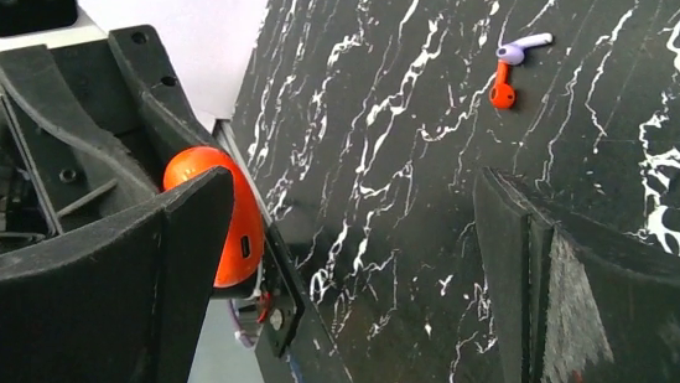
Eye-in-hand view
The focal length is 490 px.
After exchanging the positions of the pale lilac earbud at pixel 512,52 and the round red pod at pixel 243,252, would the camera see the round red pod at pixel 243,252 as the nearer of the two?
no

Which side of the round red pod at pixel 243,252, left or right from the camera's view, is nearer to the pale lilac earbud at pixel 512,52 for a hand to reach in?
right

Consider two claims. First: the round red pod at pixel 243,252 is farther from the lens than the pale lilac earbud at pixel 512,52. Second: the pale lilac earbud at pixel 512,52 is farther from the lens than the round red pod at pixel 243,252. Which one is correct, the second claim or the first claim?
the second claim

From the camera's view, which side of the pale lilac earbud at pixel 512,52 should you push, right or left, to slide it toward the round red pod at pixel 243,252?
right

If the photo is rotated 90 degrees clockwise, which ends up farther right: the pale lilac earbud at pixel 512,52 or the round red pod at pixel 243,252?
the pale lilac earbud

